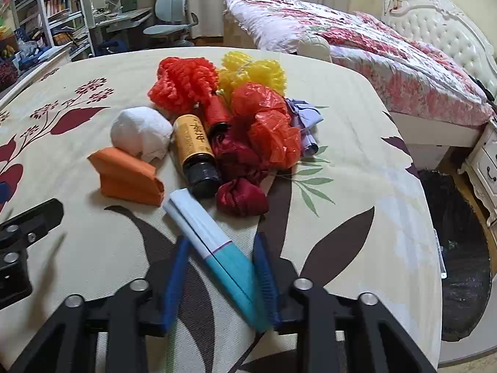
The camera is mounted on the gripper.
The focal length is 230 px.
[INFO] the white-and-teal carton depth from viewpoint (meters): 0.11
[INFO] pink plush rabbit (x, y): Not in view
